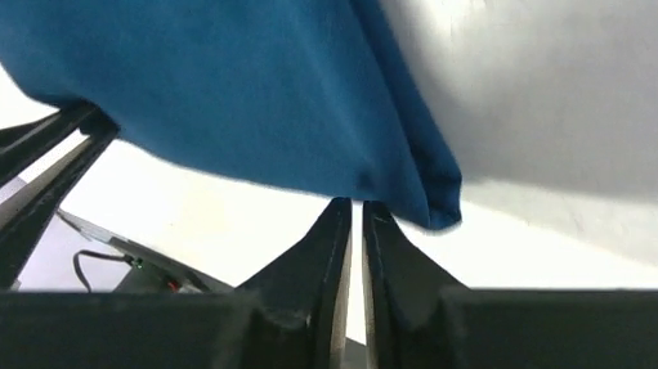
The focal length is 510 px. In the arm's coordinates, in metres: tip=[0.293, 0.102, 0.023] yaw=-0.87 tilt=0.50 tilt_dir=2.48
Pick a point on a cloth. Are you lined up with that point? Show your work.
Cloth: pixel (188, 8)
Spot straight below the gripper: (366, 197)
Offset right in the picture ~ -0.050 m
Offset up in the picture ~ 0.050 m
Picture right, in the arm's axes = (cos(yaw), sin(yaw)) = (cos(-0.87), sin(-0.87)) = (0.645, -0.764)
Picture up, in the arm's axes = (-sin(yaw), cos(yaw)) = (0.764, 0.645)
Move = offset right * picture right + offset up * picture up = -0.050 * (0.645, -0.764) + 0.050 * (0.764, 0.645) = (0.006, 0.070) m
New position = tip + move = (0.293, 0.102) + (0.006, 0.070) = (0.299, 0.172) m
Distance to move = sqrt(0.006**2 + 0.070**2) = 0.070 m
Lined up (within 0.02 m)? 0.070 >= 0.02, so no
